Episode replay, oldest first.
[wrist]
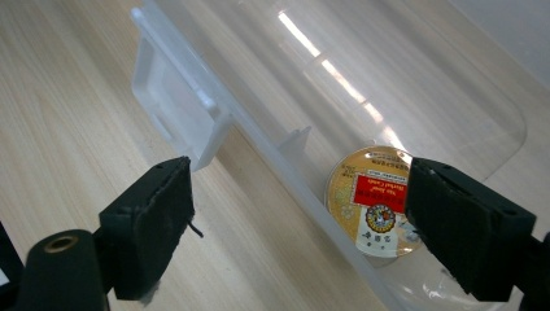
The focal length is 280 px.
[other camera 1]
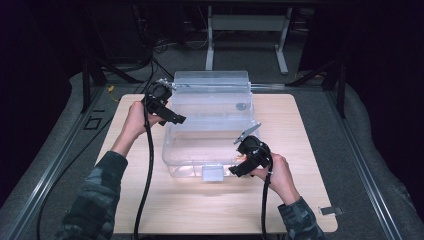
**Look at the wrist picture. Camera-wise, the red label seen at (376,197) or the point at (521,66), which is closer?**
the red label seen at (376,197)

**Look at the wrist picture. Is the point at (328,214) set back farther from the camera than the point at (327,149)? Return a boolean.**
false

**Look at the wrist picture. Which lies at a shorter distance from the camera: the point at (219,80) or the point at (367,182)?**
the point at (367,182)

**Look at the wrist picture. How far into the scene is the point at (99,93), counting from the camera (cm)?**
22.2 cm

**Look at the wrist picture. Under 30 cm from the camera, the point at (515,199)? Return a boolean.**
true

